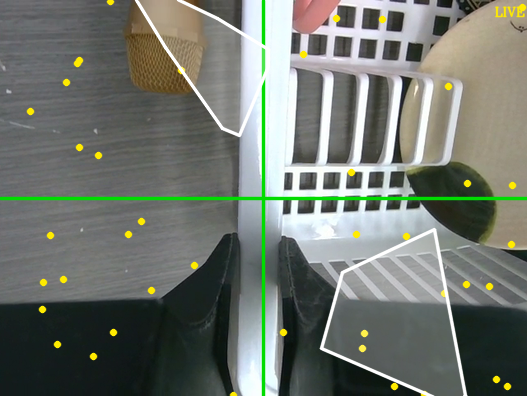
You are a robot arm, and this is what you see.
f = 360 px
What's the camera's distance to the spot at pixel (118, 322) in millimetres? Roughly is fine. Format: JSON {"answer_mm": 33}
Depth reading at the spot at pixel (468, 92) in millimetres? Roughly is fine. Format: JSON {"answer_mm": 239}
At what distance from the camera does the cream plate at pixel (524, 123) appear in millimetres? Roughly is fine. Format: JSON {"answer_mm": 214}
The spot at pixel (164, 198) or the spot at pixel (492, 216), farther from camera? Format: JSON {"answer": "spot at pixel (164, 198)"}
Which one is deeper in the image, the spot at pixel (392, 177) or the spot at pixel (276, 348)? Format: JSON {"answer": "spot at pixel (392, 177)"}
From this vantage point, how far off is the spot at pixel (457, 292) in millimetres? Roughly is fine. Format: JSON {"answer_mm": 244}
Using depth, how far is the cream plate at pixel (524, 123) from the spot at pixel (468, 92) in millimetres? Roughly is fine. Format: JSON {"answer_mm": 42}
